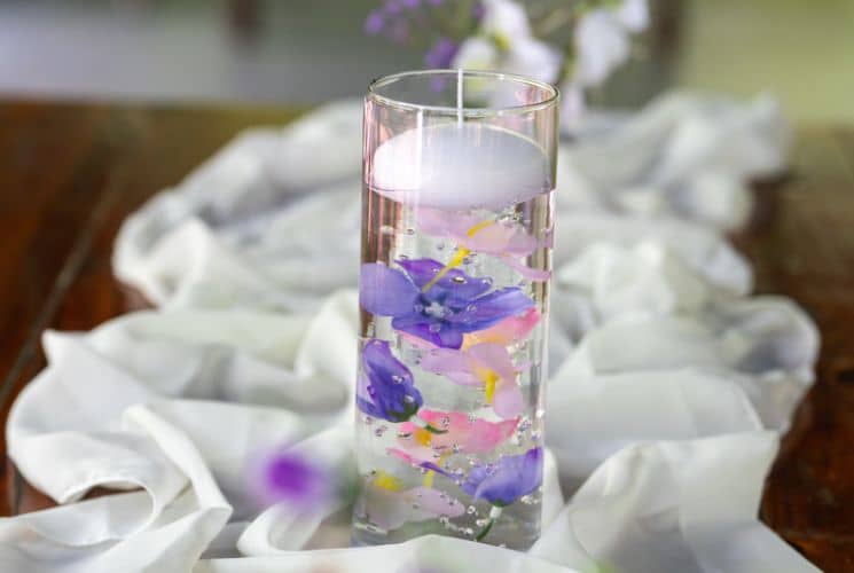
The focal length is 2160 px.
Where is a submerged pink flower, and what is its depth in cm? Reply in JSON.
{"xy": [484, 237], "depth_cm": 92.2}
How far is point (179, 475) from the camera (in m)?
1.046
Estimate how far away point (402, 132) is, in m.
0.930
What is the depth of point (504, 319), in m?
0.933
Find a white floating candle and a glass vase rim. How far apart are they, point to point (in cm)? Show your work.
White floating candle: pixel (461, 166), depth ≈ 92.0 cm
Glass vase rim: pixel (465, 111), depth ≈ 91.9 cm
Difference across the image ≈ 2.3 cm
Depth difference = 92.0 − 91.9 = 0.1 cm
Distance = √(difference across the image² + depth difference²) = √(2.3² + 0.1²) = 2.3 cm
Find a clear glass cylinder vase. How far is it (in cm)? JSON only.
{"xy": [453, 307], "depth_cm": 92.8}
